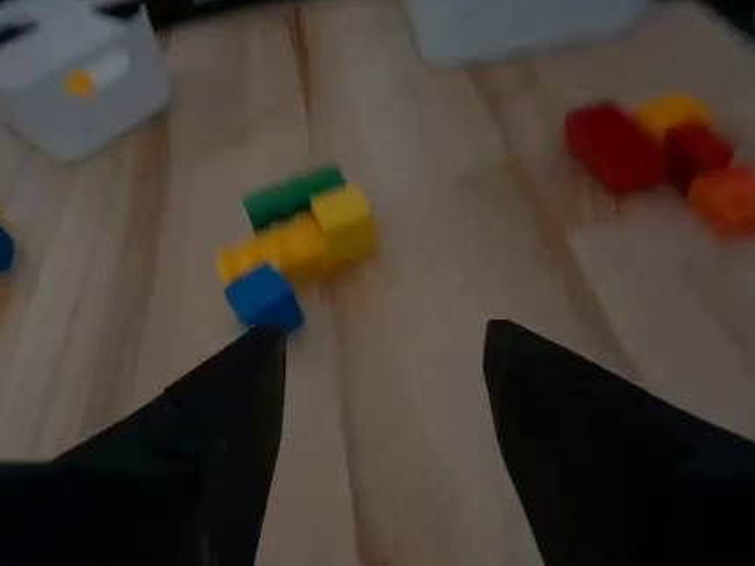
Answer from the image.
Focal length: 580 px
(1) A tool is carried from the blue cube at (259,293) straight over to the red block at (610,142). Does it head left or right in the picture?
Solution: right
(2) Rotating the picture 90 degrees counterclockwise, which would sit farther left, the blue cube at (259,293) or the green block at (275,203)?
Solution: the green block
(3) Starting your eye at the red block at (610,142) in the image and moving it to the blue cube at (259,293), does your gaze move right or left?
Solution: left
